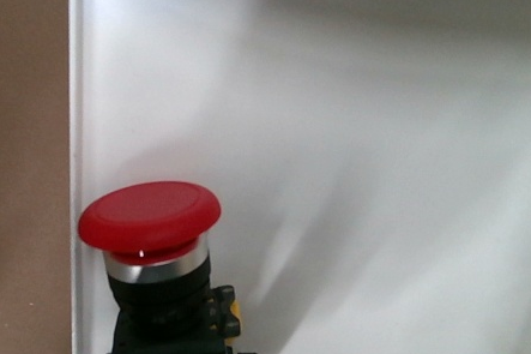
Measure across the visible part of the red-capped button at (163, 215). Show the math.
Real span ≈ 4.5 cm
Opposite edges: (77, 225), (219, 209)
Apparent span = √((219 - 77)² + (225 - 209)²) = 143 px
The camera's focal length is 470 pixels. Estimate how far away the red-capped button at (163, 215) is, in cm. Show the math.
Depth = focal length × real span / apparent span = 470 × 4.5 / 143 = 14.8 cm
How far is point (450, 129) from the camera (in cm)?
20.4
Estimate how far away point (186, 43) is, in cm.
22.2
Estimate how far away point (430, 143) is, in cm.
21.0
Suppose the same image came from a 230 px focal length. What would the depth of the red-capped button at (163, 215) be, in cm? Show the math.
Depth = focal length × real span / apparent span = 230 × 4.5 / 143 = 7.2 cm
